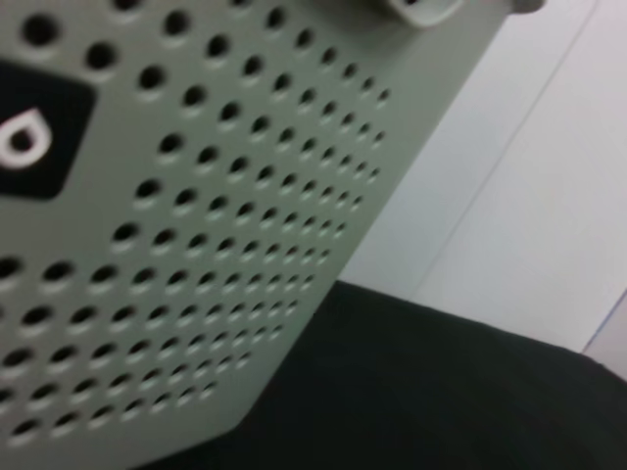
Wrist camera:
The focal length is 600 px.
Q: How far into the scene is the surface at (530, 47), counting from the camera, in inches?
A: 22.9
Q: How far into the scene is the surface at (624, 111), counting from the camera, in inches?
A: 25.1
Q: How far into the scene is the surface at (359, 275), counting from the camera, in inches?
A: 26.1
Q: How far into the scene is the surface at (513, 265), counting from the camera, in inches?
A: 27.3
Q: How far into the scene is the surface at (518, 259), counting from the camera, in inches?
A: 27.3
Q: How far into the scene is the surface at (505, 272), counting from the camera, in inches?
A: 27.2
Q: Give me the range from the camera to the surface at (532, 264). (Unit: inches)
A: 27.5
